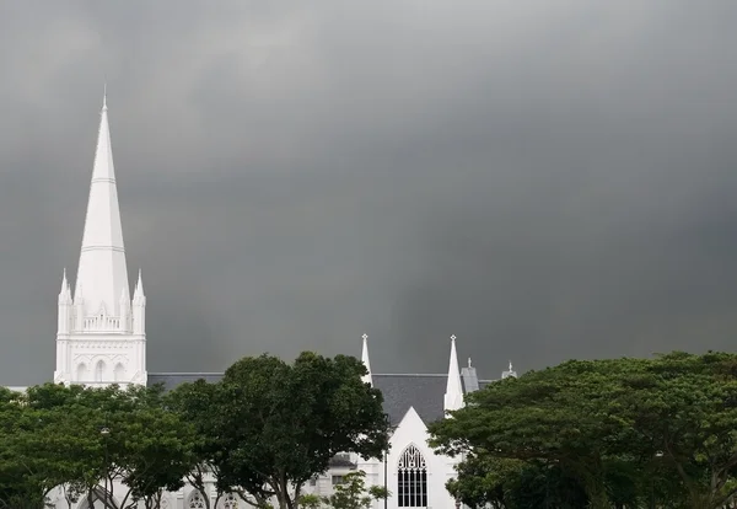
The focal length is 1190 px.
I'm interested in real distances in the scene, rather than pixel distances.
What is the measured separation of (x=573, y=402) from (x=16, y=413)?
30974mm

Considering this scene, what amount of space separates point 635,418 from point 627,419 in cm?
62

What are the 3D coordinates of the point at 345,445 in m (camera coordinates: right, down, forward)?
(-1.17, 9.87, 61.47)

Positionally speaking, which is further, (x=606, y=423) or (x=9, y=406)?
(x=9, y=406)

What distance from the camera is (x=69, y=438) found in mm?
55875

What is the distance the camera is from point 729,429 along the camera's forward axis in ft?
156

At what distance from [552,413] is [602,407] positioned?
7.91 ft

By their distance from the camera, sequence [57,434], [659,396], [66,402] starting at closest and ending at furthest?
[659,396] < [57,434] < [66,402]

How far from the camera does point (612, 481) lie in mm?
60406

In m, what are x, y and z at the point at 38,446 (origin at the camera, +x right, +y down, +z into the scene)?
(-15.79, 9.20, 56.97)

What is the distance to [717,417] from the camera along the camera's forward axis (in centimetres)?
4669

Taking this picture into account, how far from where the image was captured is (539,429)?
163 feet

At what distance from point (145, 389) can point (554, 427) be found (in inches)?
1335

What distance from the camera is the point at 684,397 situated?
157ft

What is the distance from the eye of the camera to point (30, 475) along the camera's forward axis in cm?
5922

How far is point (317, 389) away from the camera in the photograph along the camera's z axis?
59.2m

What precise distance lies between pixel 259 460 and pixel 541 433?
15490 mm

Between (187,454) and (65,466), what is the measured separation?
243 inches

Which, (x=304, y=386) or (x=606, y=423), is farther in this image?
(x=304, y=386)

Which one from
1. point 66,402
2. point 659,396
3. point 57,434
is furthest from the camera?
point 66,402

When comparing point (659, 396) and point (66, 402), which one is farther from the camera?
point (66, 402)

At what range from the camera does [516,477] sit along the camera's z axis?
69500 millimetres

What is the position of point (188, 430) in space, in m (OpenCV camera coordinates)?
(-9.05, 8.86, 59.81)
